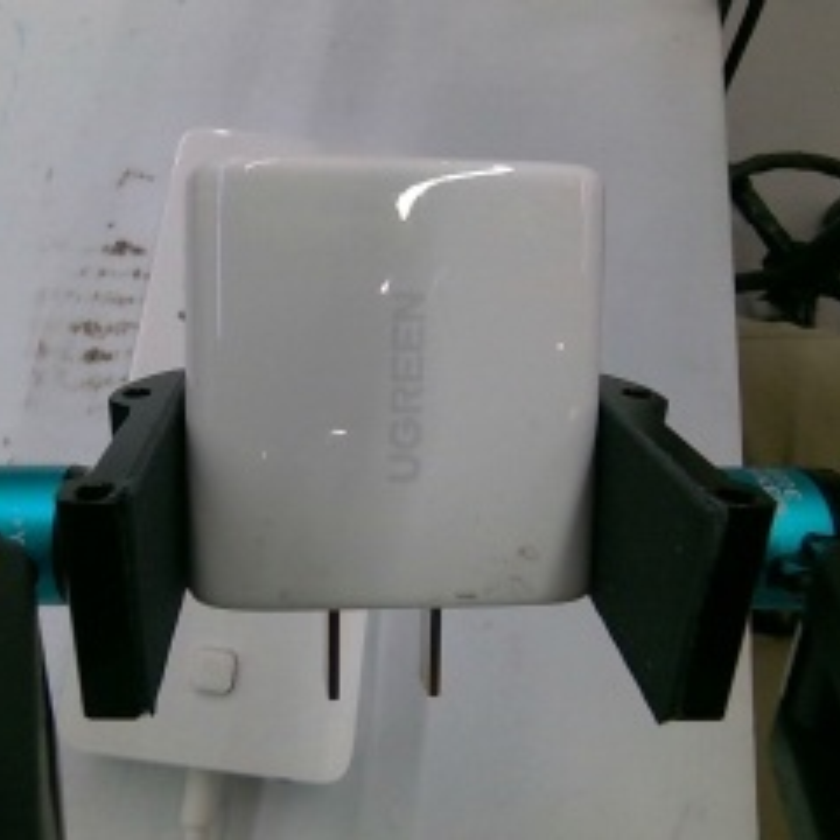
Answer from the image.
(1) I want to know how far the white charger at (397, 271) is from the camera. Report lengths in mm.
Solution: Depth: 86 mm.
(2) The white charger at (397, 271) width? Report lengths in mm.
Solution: Roughly 48 mm.
